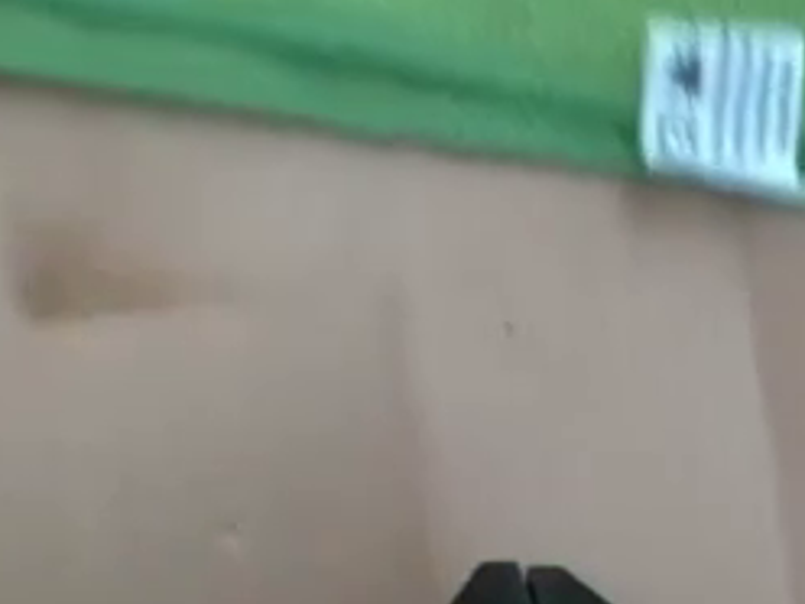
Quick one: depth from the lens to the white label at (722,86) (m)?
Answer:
Looks like 0.131 meters.
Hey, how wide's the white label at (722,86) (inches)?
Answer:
It measures about 0.8 inches.
